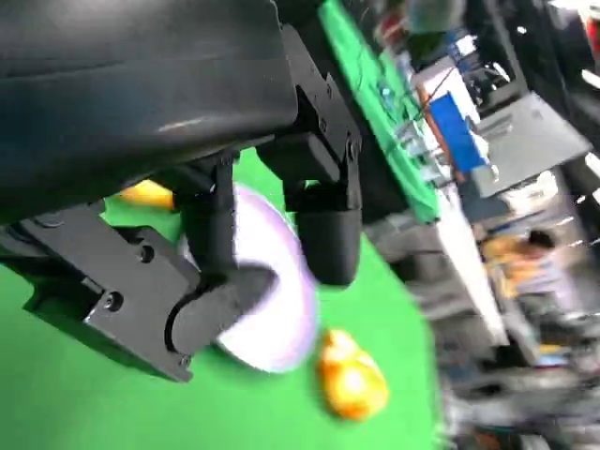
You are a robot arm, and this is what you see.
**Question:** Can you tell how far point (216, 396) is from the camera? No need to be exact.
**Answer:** 0.30 meters

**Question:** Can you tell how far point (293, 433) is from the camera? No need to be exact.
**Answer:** 0.35 meters

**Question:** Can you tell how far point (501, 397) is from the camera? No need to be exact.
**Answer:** 2.36 meters

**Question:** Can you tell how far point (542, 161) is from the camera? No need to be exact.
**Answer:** 1.26 meters

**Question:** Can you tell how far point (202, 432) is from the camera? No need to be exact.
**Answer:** 0.28 meters

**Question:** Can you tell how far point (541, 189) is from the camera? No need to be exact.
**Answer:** 4.51 meters

